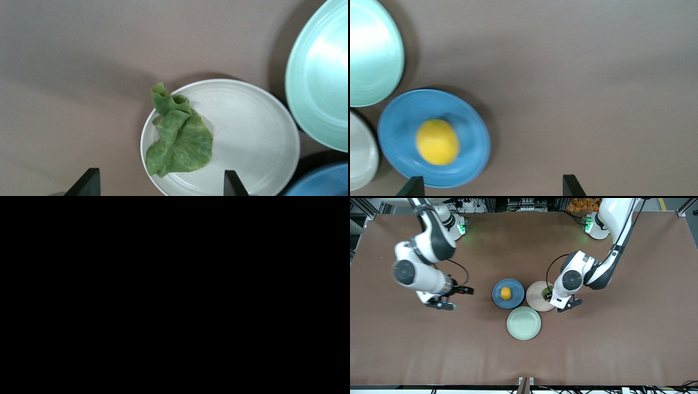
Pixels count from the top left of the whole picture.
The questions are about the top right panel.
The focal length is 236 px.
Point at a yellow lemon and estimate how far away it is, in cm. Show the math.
Location: (437, 141)
Edge pixels: (437, 119), (437, 165)
Apparent span = 165 − 119 = 46 px
True span ≈ 7.4 cm
Distance from the camera = focal length × true span ÷ apparent span = 236 × 7.4 ÷ 46 = 38.0 cm
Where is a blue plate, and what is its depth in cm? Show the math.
Location: (396, 128)
Edge pixels: (381, 115), (487, 160)
Apparent span = √((487 − 381)² + (160 − 115)²) = 115 px
True span ≈ 20.3 cm
Distance from the camera = focal length × true span ÷ apparent span = 236 × 20.3 ÷ 115 = 41.7 cm
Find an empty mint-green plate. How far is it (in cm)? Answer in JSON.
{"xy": [353, 43], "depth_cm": 38.4}
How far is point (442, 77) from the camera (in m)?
0.397
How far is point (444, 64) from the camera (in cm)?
38.9
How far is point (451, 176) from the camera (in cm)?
45.0
